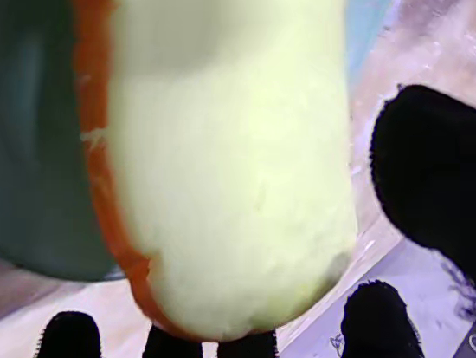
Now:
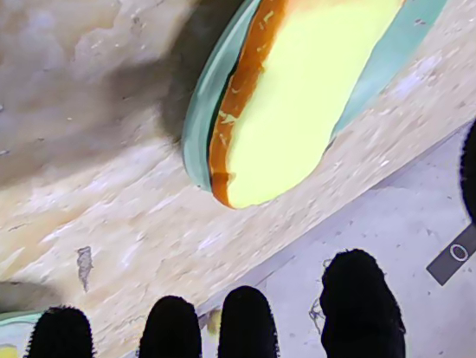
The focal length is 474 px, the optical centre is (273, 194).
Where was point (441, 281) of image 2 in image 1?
out of view
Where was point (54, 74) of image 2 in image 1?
out of view
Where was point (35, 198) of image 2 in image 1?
out of view
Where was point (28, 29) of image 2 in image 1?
out of view
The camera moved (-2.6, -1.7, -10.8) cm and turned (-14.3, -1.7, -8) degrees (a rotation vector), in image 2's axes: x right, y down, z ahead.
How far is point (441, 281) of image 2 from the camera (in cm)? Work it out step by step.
Same point in image 1: out of view, so can't triangulate
Depth by eye ≈ 69.7 cm
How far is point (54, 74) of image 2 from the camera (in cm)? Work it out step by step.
Same point in image 1: out of view, so can't triangulate
Depth by eye ≈ 15.0 cm
